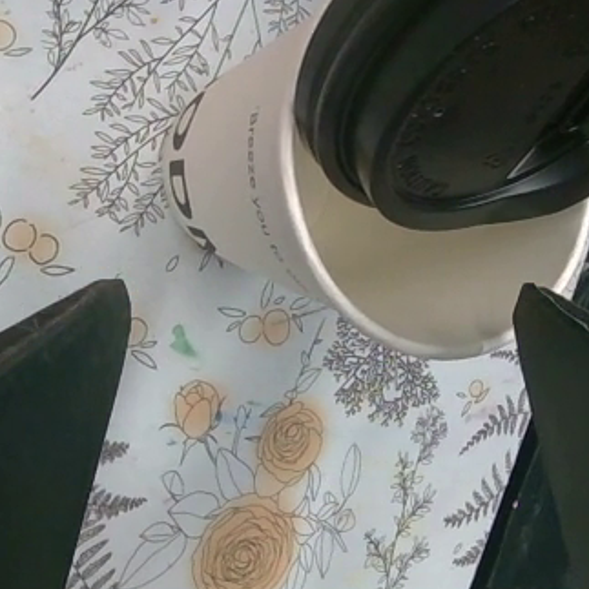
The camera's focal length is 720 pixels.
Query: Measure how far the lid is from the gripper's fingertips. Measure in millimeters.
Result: 73 mm
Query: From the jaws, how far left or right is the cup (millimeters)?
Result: Right 25 mm
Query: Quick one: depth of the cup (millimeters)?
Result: 166 mm
